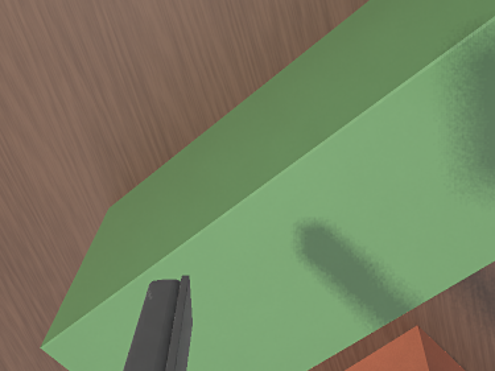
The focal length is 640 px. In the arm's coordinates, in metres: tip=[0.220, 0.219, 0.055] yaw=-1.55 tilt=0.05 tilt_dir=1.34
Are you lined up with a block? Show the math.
Block: pixel (364, 177)
Spot straight below the gripper: (377, 154)
Offset right in the image ≈ -0.003 m
Offset up in the image ≈ -0.007 m
Image right, in the arm's axes = (cos(yaw), sin(yaw)) = (cos(-1.55), sin(-1.55)) = (0.021, -1.000)
Image up, in the arm's axes = (-sin(yaw), cos(yaw)) = (1.000, 0.021)
Move = offset right × image right + offset up × image up = -0.003 × (0.021, -1.000) + (-0.007) × (1.000, 0.021) = (-0.007, 0.003) m
New position = tip + move = (0.220, 0.219) + (-0.007, 0.003) = (0.213, 0.222) m
Length of the move = √((-0.007)² + 0.003²) = 0.008 m
Lined up (within 0.02 m)? 0.008 < 0.02, so yes
